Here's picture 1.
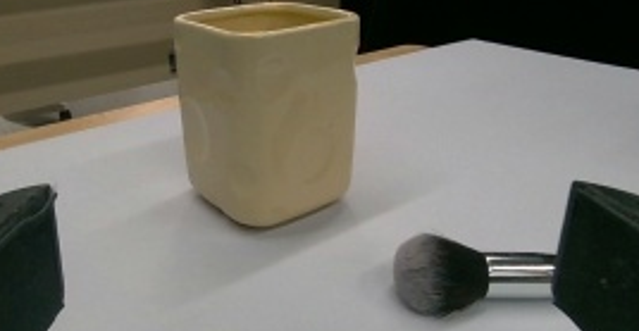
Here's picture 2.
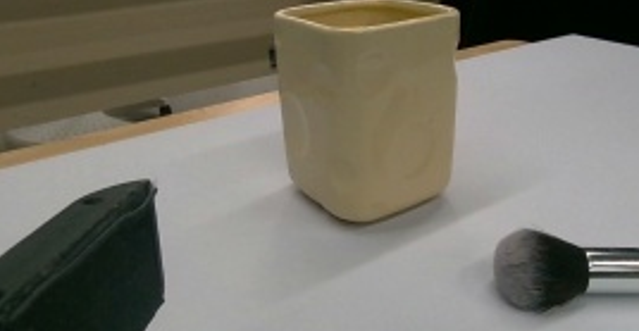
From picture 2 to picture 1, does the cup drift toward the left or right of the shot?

left

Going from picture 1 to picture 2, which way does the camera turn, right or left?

left

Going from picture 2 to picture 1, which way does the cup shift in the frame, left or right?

left

